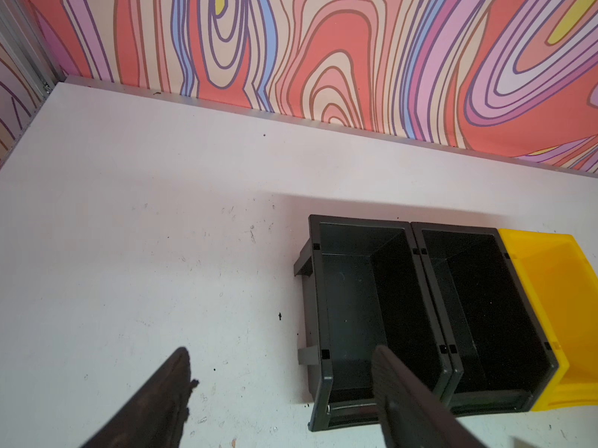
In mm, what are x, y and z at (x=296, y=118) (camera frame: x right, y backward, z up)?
(-7, -468, 185)

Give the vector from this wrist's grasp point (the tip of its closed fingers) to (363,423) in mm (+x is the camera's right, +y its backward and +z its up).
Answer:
(65, -143, -122)

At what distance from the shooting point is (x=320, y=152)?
423 mm

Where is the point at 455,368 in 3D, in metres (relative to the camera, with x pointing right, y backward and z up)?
(0.134, -0.229, -0.116)

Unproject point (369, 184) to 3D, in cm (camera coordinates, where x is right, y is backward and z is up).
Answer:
(11.3, -41.9, 6.1)

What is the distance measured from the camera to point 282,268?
31.7 cm

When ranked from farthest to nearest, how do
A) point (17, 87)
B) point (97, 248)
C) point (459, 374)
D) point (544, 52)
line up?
point (544, 52) > point (17, 87) > point (97, 248) > point (459, 374)

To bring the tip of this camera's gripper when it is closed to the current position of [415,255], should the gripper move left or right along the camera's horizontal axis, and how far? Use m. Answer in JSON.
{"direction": "right", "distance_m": 0.128}

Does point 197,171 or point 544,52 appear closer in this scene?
point 197,171

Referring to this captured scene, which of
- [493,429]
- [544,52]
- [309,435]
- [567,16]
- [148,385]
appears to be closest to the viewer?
[148,385]

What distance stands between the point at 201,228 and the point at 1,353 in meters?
0.207

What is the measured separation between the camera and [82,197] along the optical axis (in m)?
0.290

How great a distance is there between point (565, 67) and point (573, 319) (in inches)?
14.54

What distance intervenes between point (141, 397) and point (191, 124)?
38.7 centimetres

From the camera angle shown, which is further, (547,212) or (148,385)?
(547,212)

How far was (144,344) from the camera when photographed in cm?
24.5

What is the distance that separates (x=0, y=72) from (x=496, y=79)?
29.50 inches

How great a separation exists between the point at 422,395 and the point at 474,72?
51.6 cm

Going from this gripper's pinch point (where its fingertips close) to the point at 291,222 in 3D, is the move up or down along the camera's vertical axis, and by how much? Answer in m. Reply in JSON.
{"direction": "up", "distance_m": 0.051}

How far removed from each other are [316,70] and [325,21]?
6.4 cm

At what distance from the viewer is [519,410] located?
276mm

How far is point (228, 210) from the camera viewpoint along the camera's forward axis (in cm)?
33.3

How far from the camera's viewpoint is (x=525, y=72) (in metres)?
0.432

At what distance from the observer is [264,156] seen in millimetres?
390

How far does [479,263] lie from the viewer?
1.045ft

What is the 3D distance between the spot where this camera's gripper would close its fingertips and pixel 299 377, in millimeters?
202

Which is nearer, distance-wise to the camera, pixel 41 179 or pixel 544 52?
pixel 41 179
